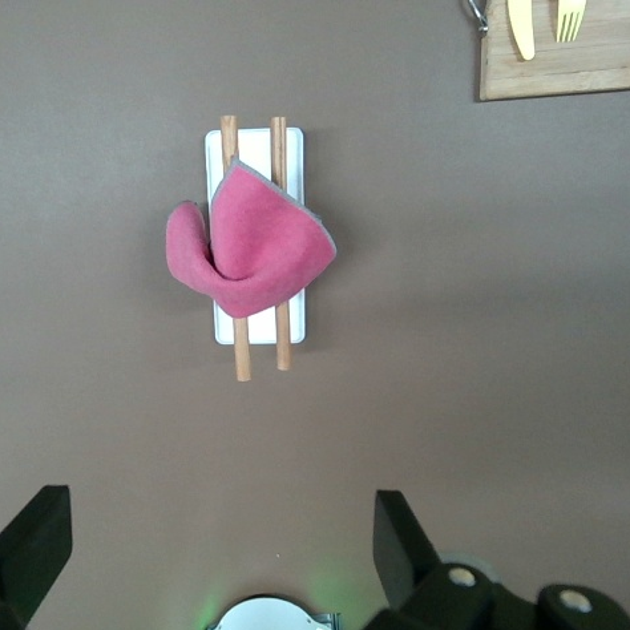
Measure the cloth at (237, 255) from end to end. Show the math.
Physical size ≈ 11.4 cm
Edges: (208, 295), (284, 193)
Apparent size = √((284 - 208)² + (295 - 193)²) = 127 px
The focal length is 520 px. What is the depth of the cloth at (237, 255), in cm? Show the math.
Depth = focal length × physical size / apparent size = 520 × 11.4 / 127 = 46.7 cm
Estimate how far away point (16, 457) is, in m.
0.67
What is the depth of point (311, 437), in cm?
65.0
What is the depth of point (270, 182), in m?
0.44
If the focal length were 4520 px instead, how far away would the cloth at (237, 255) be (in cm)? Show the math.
Depth = focal length × physical size / apparent size = 4520 × 11.4 / 127 = 405.7 cm
